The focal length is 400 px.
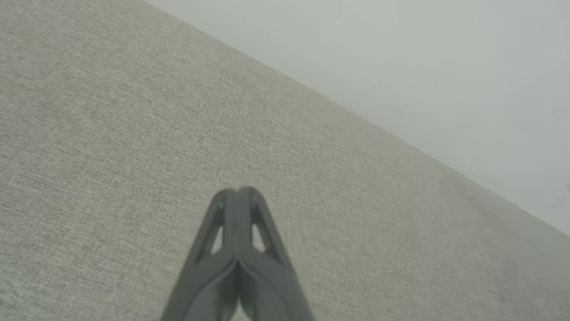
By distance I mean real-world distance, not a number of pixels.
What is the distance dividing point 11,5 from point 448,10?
56.3 centimetres

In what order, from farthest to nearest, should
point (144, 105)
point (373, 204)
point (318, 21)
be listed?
point (318, 21), point (373, 204), point (144, 105)

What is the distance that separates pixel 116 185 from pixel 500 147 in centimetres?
73.1

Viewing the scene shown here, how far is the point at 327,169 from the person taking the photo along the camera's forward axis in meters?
0.352

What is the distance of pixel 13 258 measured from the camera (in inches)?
6.55

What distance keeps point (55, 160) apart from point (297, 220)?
0.523ft

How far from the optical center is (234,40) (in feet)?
2.084

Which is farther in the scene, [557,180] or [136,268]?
[557,180]

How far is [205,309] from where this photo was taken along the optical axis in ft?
0.224

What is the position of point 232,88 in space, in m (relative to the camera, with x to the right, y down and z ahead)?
(-0.049, -0.067, 0.367)

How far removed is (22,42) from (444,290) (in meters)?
0.363

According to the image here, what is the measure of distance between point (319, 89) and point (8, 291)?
584mm

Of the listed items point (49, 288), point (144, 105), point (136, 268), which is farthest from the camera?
point (144, 105)

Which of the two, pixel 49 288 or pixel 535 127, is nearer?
pixel 49 288

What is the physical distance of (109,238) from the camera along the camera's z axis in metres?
0.197

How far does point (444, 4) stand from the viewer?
603 mm

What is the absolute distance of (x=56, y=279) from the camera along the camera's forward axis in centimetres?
17.1

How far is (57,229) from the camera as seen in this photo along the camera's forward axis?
185 millimetres

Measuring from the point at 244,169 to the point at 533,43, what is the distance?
573 mm

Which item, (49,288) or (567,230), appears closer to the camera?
(49,288)

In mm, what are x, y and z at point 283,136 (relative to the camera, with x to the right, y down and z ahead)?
(-2, -21, 352)

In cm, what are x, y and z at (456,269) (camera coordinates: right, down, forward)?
(14.7, 9.5, 34.9)

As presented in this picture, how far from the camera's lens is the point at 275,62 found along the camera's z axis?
2.161 feet
